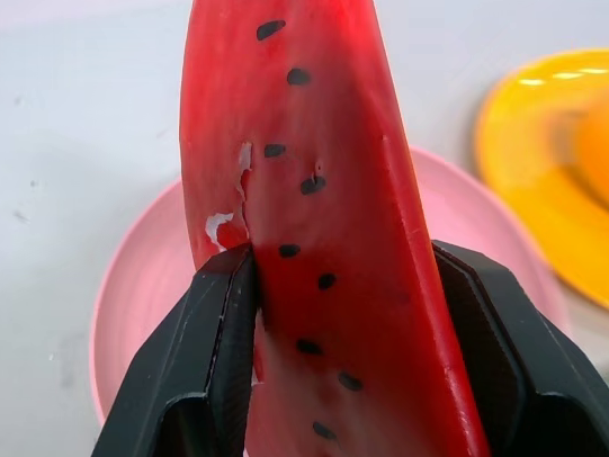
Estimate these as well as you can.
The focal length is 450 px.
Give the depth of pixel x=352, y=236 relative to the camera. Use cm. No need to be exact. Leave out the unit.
7

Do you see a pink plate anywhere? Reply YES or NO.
YES.

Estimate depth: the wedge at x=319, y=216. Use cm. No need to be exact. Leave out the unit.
8

